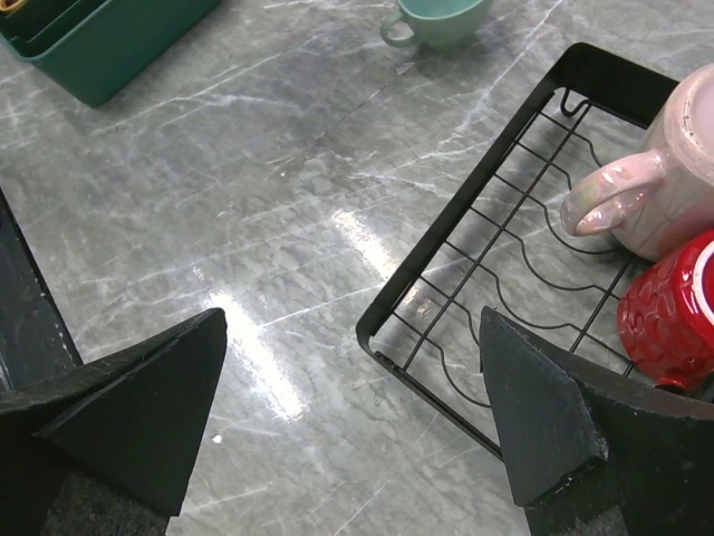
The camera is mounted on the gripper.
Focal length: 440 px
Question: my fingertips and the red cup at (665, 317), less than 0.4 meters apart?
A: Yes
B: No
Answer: A: Yes

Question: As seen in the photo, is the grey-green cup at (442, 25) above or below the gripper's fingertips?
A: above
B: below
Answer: A: above

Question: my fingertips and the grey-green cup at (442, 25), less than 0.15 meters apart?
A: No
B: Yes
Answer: A: No

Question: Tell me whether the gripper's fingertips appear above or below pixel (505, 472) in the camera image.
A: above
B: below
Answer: A: above

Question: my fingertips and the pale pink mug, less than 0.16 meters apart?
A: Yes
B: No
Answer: B: No

